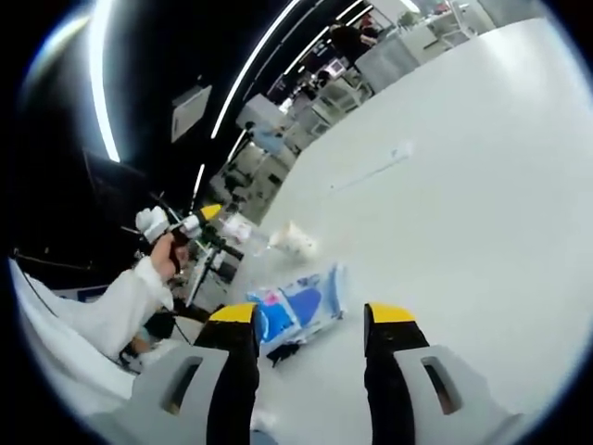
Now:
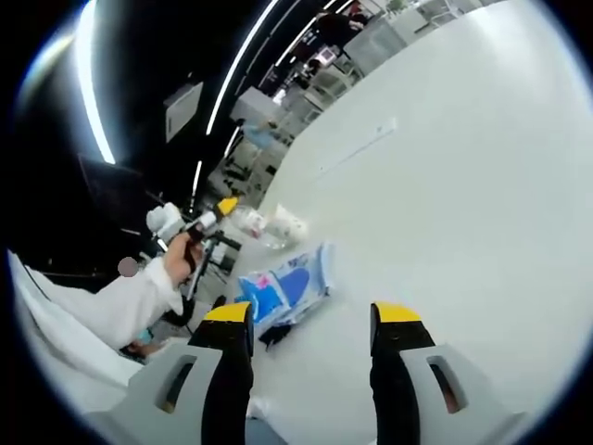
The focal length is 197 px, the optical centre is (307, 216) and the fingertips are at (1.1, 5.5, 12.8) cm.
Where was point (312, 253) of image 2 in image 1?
[325, 274]
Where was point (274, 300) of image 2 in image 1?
[284, 319]
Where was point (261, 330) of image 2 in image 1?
[270, 348]
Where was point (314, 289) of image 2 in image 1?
[327, 311]
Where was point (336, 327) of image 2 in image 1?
[348, 348]
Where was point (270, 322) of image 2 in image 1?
[279, 341]
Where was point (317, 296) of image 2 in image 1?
[330, 318]
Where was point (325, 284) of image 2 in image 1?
[339, 307]
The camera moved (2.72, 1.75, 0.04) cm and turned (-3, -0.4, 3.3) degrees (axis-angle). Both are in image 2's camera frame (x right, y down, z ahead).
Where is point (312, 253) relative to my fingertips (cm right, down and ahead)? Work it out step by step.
In image 1: (325, 274)
Lens distortion: small
With the camera's turn undone = (325, 274) rotated by (3, 0.4, -3.3) degrees = (329, 262)
Shift in x = 329 − 312 = 17 px
Pixels from centre = 329 − 307 = 22 px
Depth = (focal length × move right − pixels from centre × move ahead) / shift = (197 × 2.72 − 22 × 0.04) / 17 = (535.84 − 0.88) / 17 = 534.96 / 17 = 31.5 cm
Right of the camera = (x − centre x) × depth / focal length = (312 − 307) × 31.5 / 197 = 0.8 cm
Down from the camera = (y − centre y) × depth / focal length = (253 − 216) × 31.5 / 197 = 5.9 cm
From the fingertips = (right, down, depth) − fingertips = (0.8, 5.9, 31.5) − (1.1, 5.5, 12.8) = (-0.3, 0.4, 18.7) cm
Between the fingers? no
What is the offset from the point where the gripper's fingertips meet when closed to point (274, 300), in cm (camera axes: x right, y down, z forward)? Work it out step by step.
In image 1: (284, 319)
Lens distortion: too large to triangulate
Estimated depth ≈ 29.1 cm
Right of the camera ≈ -5.2 cm
Down from the camera ≈ 13.4 cm
From the fingertips = (right, down, depth) − fingertips = (-5.2, 13.4, 29.1) − (1.1, 5.5, 12.8) = (-6.3, 7.9, 16.3) cm
Between the fingers? no
